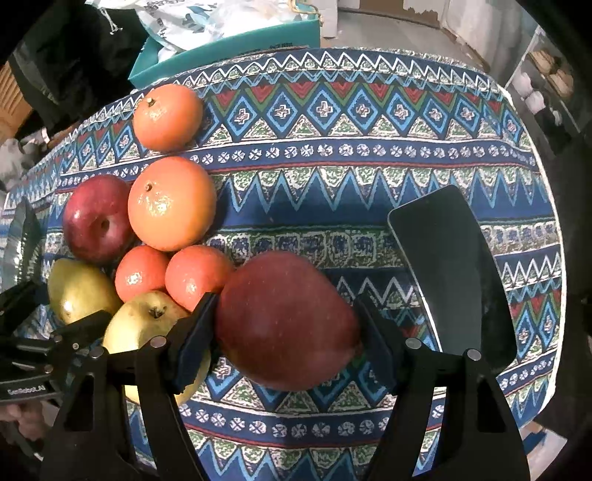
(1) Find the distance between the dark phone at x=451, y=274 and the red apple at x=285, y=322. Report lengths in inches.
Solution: The distance is about 4.9 in.
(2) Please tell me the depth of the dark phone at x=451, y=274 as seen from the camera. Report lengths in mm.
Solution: Roughly 126 mm.
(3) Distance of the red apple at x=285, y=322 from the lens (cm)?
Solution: 7.8 cm, roughly.
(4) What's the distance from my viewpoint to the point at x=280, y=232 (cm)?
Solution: 16.2 cm or so.
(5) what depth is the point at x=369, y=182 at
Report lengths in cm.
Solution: 16.0 cm, roughly.
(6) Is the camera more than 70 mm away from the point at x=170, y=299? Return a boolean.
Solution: True
